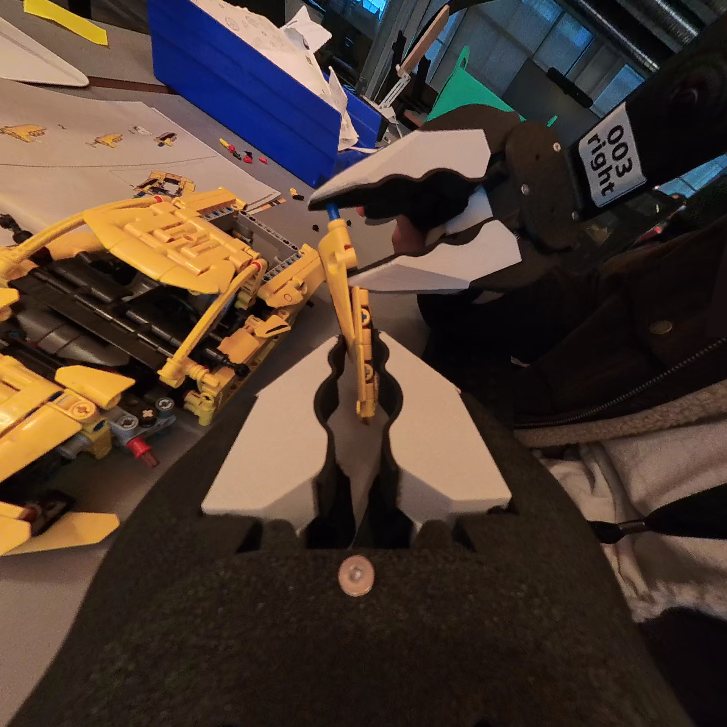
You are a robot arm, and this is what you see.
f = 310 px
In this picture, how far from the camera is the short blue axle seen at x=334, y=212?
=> 13.1 centimeters
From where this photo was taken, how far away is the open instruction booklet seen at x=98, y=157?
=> 26.1 centimeters
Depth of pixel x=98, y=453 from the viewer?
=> 13.5 centimeters
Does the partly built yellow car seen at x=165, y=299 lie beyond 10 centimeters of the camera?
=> yes
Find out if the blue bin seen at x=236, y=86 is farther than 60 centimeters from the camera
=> no
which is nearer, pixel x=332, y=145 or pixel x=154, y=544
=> pixel x=154, y=544
